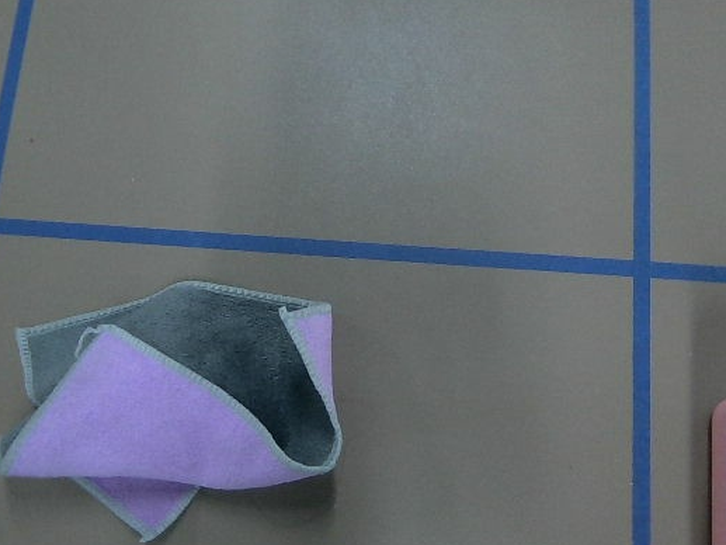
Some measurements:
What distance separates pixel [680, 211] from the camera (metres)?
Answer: Around 0.399 metres.
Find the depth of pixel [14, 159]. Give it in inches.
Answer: 16.0 inches, roughly.
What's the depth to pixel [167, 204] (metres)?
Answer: Around 0.400 metres.
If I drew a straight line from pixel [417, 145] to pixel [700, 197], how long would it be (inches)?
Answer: Just about 6.9 inches.
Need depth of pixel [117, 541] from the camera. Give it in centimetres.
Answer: Pixel [117, 541] sits about 35.9 centimetres away.
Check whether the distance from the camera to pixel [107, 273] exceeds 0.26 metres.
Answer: yes
